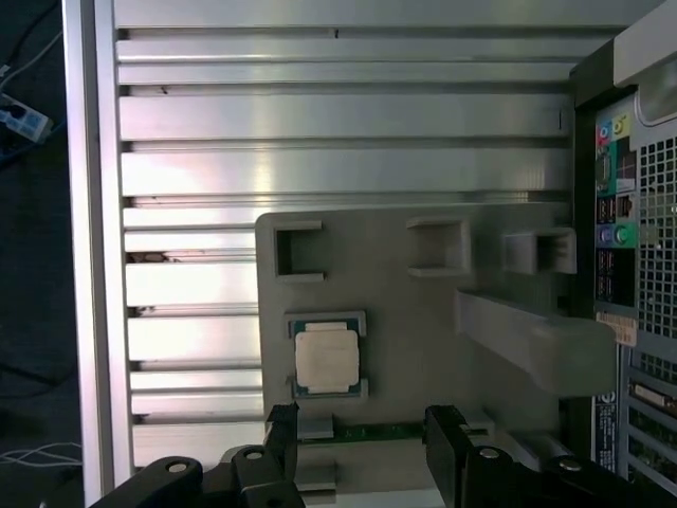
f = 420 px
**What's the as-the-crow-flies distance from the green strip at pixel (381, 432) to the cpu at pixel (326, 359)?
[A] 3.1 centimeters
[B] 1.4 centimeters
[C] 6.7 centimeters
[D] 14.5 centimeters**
[C]

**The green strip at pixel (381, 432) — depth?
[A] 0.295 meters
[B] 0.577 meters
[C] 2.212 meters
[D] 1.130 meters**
[A]

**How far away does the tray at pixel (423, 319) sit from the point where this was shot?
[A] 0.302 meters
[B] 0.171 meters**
[A]

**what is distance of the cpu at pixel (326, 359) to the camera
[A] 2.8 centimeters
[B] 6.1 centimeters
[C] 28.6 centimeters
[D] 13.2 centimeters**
[C]

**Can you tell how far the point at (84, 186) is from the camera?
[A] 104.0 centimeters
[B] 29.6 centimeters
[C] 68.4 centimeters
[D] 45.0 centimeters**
[B]

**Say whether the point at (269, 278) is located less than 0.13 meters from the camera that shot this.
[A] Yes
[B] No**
[B]

